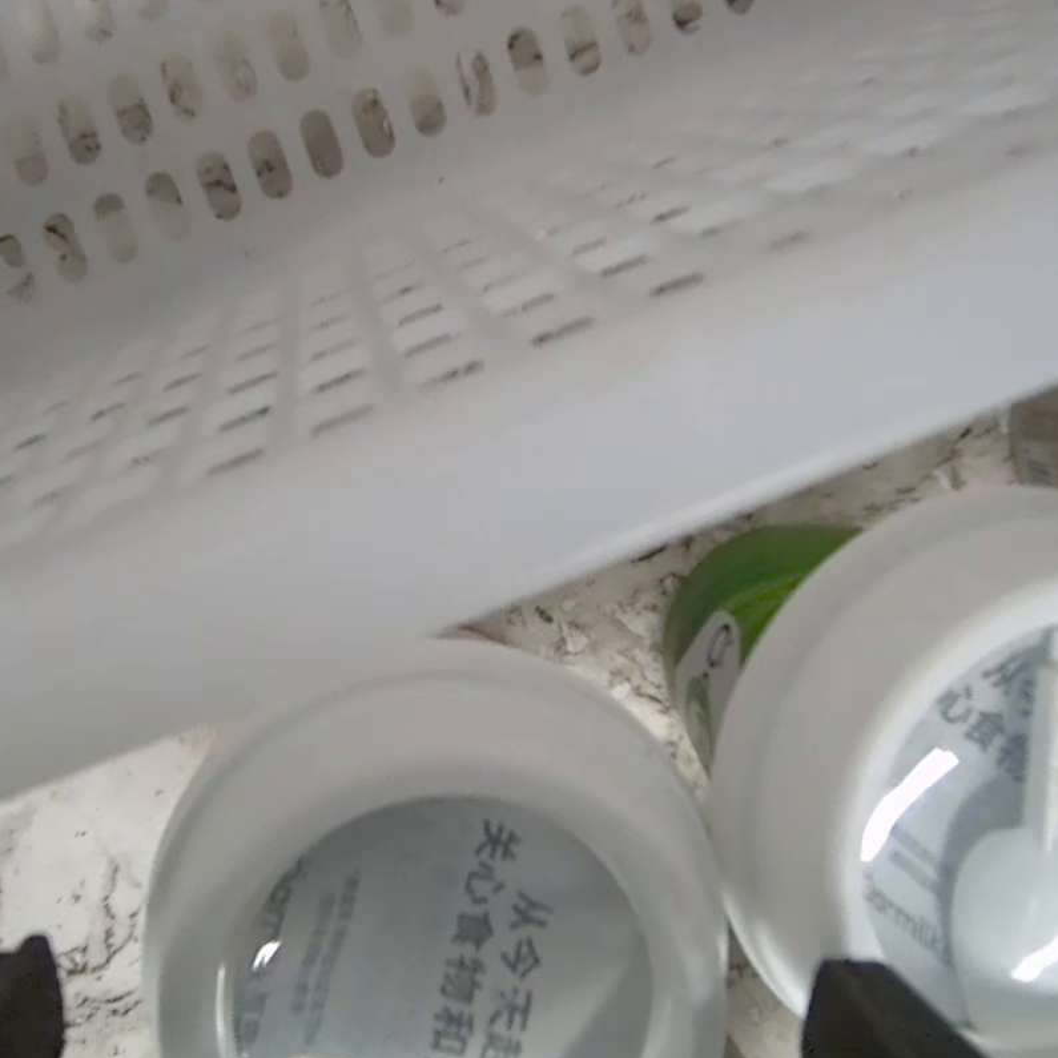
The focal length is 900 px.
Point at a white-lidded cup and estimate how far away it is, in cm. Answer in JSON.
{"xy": [535, 885], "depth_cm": 9.7}
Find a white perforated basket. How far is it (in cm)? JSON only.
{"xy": [562, 97], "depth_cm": 15.6}
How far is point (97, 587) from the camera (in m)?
0.064
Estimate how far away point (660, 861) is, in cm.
9.6
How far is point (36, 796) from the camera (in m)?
0.174
